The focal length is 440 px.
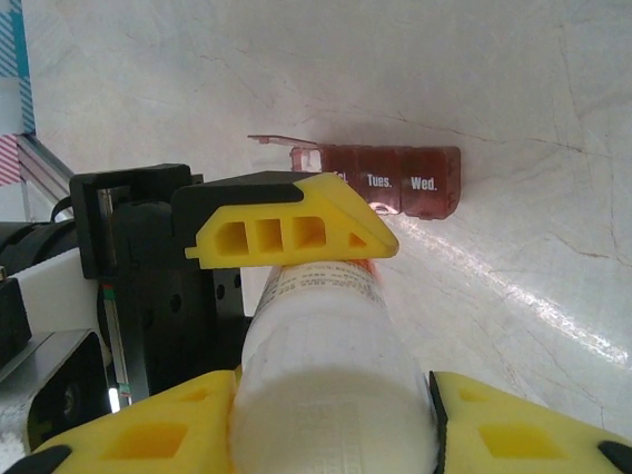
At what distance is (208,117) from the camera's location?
37.4 cm

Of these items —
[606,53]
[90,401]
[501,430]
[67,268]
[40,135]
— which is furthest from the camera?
[40,135]

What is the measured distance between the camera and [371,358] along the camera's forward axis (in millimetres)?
79

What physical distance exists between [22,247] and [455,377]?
172 mm

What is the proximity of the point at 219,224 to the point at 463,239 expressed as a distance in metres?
0.17

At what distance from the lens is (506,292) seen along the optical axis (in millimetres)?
253

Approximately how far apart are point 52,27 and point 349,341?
58.0cm

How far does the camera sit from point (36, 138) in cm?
67.1

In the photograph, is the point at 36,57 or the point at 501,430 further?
the point at 36,57

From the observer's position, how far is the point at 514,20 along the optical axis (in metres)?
0.21

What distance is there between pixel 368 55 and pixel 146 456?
0.25 meters

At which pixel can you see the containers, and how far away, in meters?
(403, 179), 0.248 meters

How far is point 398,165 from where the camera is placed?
0.812 feet

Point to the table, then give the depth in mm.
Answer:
[531, 65], 210 mm

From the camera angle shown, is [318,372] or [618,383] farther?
[618,383]

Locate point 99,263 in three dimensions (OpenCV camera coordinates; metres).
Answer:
(-0.070, 0.008, 0.142)

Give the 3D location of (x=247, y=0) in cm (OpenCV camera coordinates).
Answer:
(-4.9, -16.9, 31.0)

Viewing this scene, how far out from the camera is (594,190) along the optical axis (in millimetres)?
209

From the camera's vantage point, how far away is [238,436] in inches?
3.05
